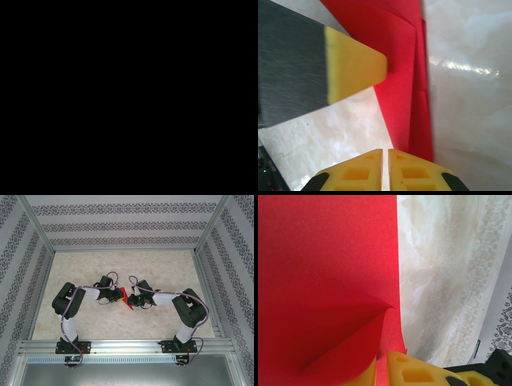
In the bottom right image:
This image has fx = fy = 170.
[INFO] gripper-frame offset to the paper at x=318, y=269 (cm; positive means right and up and forward): (-2, 5, -1)
